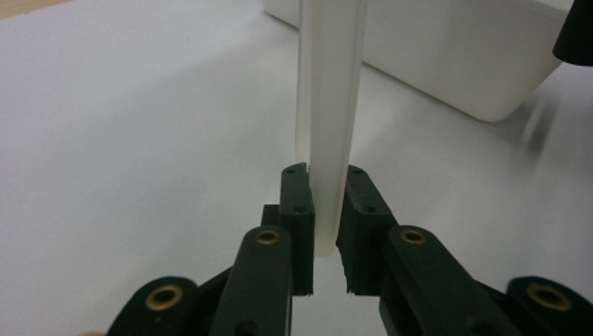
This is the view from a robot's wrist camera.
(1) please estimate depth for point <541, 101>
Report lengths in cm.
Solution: Estimated at 28.9 cm.
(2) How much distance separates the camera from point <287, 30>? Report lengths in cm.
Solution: 31.7 cm from the camera.
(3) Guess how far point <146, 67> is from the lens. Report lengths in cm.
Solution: Around 25.3 cm.
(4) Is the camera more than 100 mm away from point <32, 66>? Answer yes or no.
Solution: Yes
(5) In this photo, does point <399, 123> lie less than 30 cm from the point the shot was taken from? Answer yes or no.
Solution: Yes
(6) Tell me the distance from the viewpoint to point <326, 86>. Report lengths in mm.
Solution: Depth: 67 mm.
